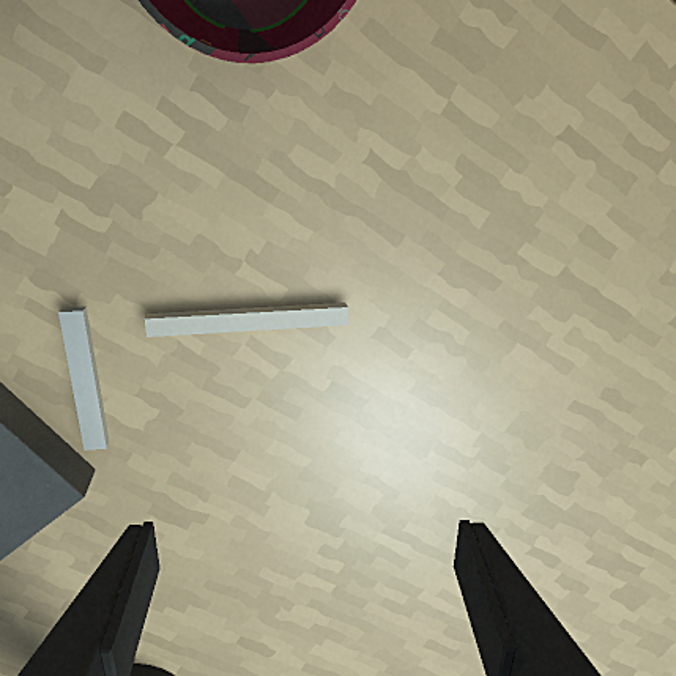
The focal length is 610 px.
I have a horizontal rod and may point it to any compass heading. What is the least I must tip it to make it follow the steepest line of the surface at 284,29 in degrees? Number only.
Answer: 62
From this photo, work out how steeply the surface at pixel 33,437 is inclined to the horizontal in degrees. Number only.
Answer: 90
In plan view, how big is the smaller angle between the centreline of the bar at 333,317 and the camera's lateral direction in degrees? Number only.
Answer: 0
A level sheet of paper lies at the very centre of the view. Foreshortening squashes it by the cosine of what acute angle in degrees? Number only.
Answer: 21
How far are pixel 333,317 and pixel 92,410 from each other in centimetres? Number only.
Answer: 15.3
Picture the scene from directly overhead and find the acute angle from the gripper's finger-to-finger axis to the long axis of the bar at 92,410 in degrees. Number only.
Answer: 89
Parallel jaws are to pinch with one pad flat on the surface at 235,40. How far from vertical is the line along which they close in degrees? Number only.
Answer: 64
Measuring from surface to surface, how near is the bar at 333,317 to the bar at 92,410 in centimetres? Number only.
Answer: 3.3
